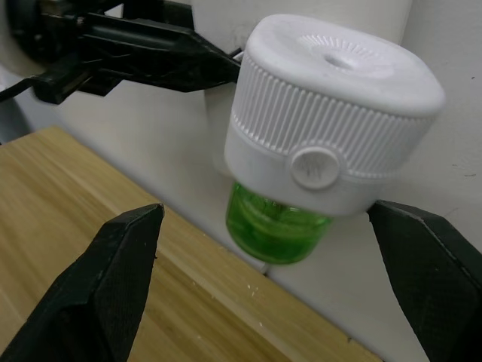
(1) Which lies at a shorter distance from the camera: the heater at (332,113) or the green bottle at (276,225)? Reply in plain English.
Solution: Looks like the heater.
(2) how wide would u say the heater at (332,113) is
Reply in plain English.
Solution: Around 5.0 centimeters, I'd say.
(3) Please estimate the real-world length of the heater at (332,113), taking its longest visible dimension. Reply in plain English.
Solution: It's 9.2 centimeters long.
